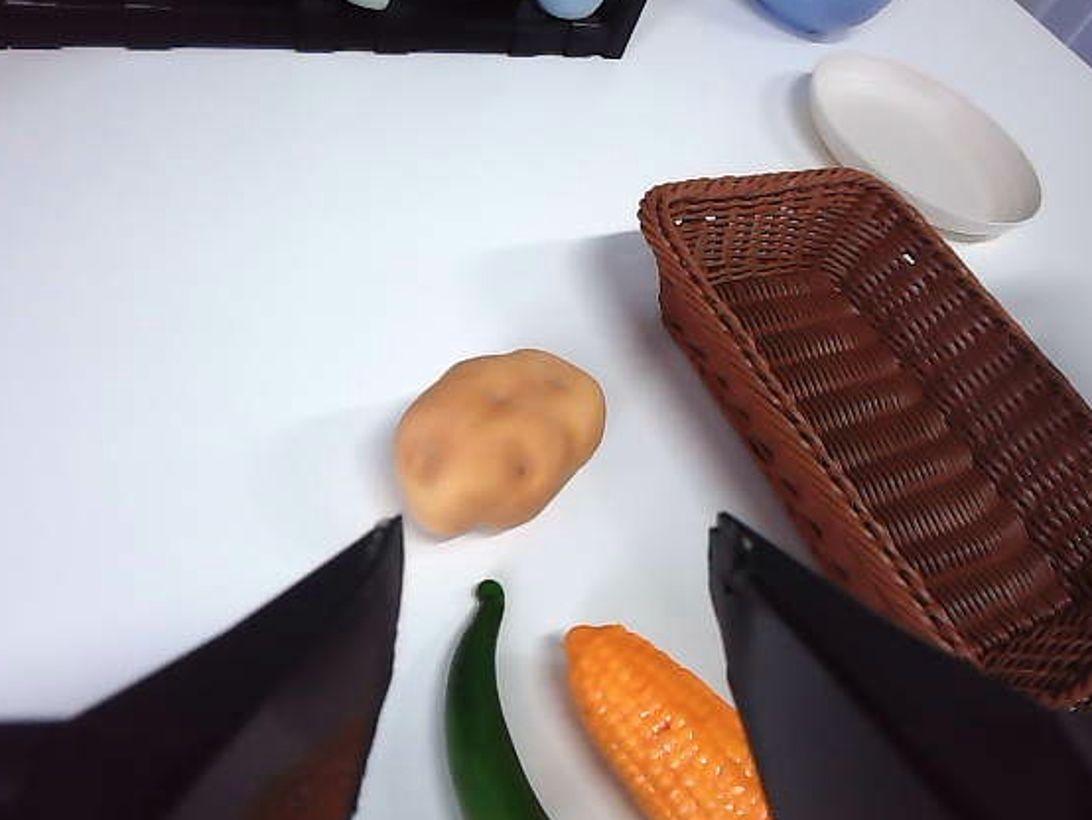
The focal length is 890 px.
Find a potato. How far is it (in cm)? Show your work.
Location: (501, 442)
Edges: (412, 521), (570, 363)
Apparent span = √((570 − 412)² + (521 − 363)²) = 223 px
Real span ≈ 9.0 cm
Distance from the camera = focal length × real span / apparent span = 890 × 9.0 / 223 = 35.9 cm
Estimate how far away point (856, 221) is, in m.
0.525
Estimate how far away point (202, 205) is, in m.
0.433
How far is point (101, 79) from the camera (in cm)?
46.3
